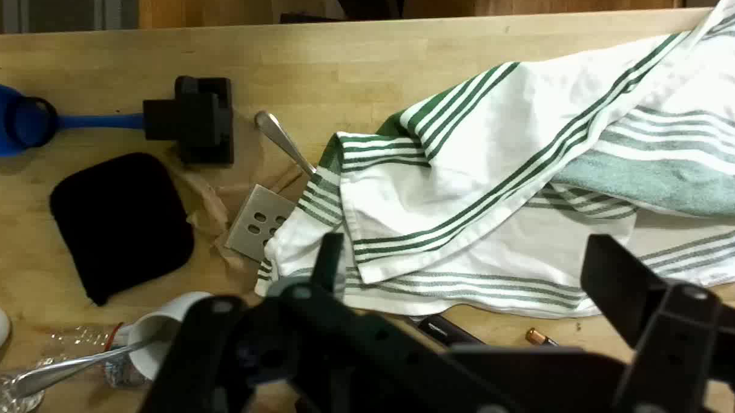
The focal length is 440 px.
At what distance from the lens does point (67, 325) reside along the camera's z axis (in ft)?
1.98

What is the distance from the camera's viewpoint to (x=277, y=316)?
11.3 cm

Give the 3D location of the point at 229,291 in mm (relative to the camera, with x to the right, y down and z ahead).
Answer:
(-176, 108, 569)

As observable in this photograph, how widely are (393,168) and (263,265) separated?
0.652ft

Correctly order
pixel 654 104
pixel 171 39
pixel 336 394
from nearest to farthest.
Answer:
pixel 336 394 < pixel 654 104 < pixel 171 39

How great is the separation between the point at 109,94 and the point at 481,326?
53.5 centimetres

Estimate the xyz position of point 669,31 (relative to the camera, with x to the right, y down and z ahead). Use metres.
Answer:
(0.323, -0.188, 0.470)

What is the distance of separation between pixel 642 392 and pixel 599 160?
0.45 m

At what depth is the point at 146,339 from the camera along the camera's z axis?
0.50m

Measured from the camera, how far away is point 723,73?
462 mm

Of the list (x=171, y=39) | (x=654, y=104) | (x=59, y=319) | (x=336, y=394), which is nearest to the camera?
(x=336, y=394)

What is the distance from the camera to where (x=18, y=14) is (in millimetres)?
1513

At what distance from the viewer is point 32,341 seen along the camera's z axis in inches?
24.15

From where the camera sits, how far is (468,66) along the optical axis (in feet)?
1.64

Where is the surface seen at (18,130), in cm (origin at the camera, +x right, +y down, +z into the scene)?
(-43.2, -9.4, 56.1)

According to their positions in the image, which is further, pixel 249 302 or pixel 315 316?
pixel 249 302

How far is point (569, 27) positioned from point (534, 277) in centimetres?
28.2

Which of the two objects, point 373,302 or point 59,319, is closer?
point 373,302

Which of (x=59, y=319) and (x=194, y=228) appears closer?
(x=194, y=228)

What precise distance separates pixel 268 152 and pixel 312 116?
0.227 feet

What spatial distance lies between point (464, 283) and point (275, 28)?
1.215ft

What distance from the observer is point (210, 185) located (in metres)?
0.55

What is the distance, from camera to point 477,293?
0.52 metres
